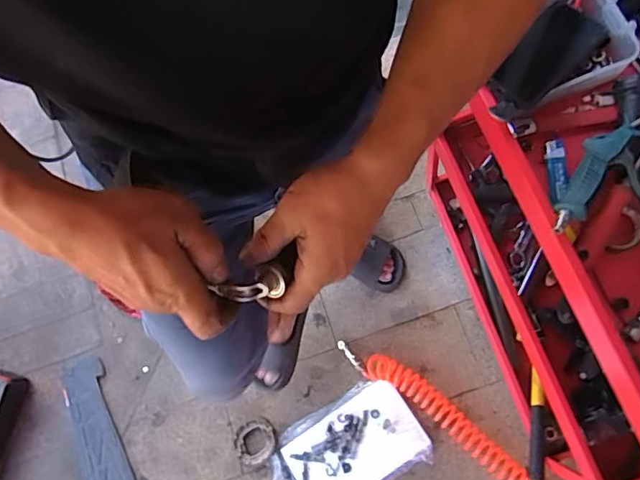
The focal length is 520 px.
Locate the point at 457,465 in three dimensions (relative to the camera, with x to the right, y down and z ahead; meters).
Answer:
(0.309, 0.499, 1.138)

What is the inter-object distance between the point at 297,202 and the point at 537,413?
2.878 ft

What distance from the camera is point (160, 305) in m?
0.350

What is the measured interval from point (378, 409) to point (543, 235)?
0.721m

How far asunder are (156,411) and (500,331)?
2.605 ft

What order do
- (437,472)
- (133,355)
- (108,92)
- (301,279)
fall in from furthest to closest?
(133,355) > (437,472) > (301,279) > (108,92)

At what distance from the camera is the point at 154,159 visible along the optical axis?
0.449m

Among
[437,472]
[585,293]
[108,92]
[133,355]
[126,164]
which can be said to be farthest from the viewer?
[133,355]

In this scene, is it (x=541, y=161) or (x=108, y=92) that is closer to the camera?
(x=108, y=92)

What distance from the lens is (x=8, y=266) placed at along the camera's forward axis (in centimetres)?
135.9

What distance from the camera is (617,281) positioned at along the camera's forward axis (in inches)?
22.32

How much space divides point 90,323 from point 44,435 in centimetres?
26.0

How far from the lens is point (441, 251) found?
1.241 m

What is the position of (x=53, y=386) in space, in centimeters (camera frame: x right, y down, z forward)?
(-61.6, 34.2, 127.2)

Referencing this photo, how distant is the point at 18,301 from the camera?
4.401 feet

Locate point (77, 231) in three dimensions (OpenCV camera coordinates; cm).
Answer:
(-14.2, -0.5, 32.0)

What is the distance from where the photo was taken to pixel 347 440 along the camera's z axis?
1.151m

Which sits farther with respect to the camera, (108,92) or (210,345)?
(210,345)

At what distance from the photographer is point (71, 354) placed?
1293 mm

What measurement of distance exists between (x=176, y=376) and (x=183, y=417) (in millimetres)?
94

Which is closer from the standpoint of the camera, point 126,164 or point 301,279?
point 301,279

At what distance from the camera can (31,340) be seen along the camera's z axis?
1.313 m

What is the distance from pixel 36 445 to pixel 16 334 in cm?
26.8
